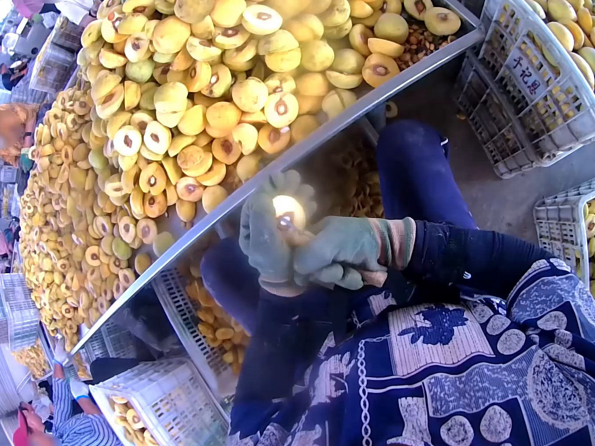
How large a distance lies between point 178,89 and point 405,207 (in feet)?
1.362

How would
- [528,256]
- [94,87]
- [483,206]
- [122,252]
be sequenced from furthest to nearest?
[483,206], [122,252], [94,87], [528,256]

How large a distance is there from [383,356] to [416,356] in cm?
3.7

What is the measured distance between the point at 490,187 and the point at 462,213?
47.3 centimetres

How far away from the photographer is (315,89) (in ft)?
1.369

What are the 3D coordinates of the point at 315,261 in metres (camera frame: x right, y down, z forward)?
(0.019, 0.041, 0.285)

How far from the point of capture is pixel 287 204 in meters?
0.329

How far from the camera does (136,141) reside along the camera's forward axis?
449 mm

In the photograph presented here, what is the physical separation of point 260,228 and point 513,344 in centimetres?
28.6

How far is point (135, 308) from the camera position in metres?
0.971

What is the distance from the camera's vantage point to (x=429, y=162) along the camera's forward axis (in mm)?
350

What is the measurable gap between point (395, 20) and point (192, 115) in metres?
0.397

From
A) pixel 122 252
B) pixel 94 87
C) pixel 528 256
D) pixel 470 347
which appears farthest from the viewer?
pixel 122 252

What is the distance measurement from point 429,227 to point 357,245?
85 millimetres

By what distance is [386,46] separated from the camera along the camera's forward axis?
0.370 m

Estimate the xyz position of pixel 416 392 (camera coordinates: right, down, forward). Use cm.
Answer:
(9.9, 14.5, 18.0)

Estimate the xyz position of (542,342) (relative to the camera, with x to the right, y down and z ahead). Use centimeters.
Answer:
(20.0, 10.1, 13.6)

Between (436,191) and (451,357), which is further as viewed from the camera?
(436,191)

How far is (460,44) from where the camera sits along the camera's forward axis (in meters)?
0.317

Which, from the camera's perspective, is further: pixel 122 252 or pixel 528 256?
pixel 122 252

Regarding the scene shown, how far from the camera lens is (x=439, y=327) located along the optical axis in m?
0.238

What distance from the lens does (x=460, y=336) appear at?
0.206 m
